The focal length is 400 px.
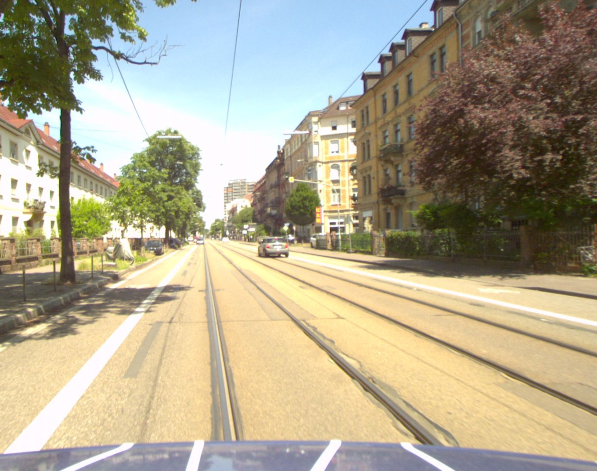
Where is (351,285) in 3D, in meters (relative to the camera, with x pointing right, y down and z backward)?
(1.48, 1.59, -13.63)

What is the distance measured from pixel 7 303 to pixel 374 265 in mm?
17131

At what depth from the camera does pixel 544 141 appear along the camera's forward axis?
14.3 metres

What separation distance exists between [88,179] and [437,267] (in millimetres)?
43832

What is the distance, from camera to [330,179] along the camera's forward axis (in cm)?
6502

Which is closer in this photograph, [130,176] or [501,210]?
[501,210]

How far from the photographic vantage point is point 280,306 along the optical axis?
9550 millimetres

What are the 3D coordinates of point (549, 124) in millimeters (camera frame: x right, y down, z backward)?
(6783, -3142, -13660)

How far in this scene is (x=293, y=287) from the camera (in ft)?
42.5

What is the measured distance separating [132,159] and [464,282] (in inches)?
962

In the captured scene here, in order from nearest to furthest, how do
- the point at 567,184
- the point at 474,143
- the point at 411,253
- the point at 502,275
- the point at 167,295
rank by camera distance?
the point at 167,295 → the point at 567,184 → the point at 502,275 → the point at 474,143 → the point at 411,253

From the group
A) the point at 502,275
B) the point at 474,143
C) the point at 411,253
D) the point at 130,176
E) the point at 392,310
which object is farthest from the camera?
the point at 130,176

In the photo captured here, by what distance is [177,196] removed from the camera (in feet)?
154

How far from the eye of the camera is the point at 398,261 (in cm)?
2327

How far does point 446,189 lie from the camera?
17.2 metres

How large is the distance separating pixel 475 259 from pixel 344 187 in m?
46.4

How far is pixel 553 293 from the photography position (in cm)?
1183

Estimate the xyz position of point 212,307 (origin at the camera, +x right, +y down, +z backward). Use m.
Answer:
(-2.13, 1.72, -9.38)

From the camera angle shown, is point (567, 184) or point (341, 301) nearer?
point (341, 301)

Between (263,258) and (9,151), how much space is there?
69.1ft

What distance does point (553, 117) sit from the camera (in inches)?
564

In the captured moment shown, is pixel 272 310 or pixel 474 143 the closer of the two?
pixel 272 310

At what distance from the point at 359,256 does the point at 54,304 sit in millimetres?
22311
